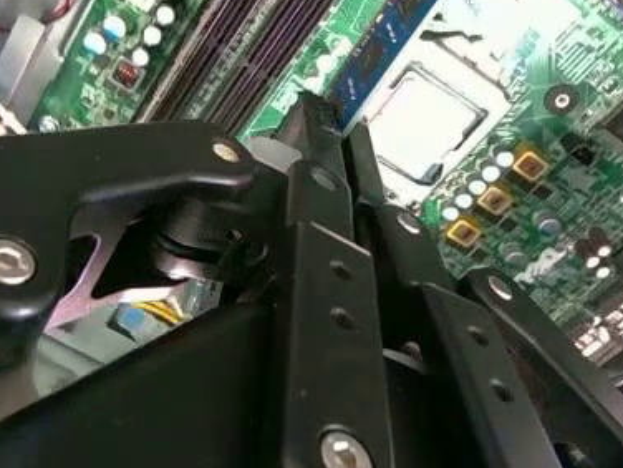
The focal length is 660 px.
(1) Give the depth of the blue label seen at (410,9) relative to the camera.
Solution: Approximately 0.16 m.
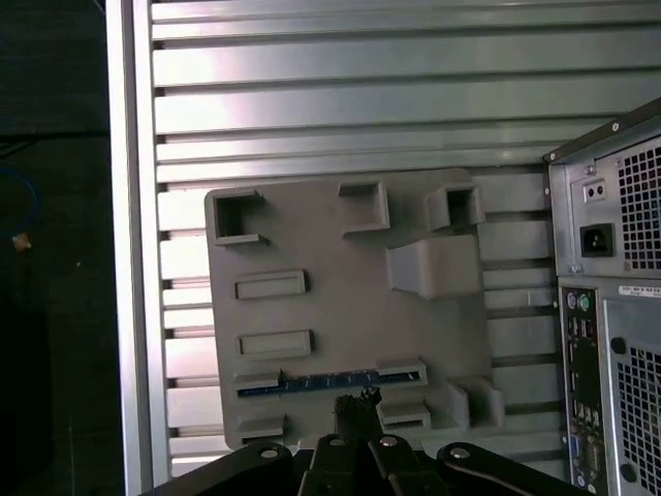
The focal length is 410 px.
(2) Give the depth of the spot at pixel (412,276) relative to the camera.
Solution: Approximately 0.25 m.
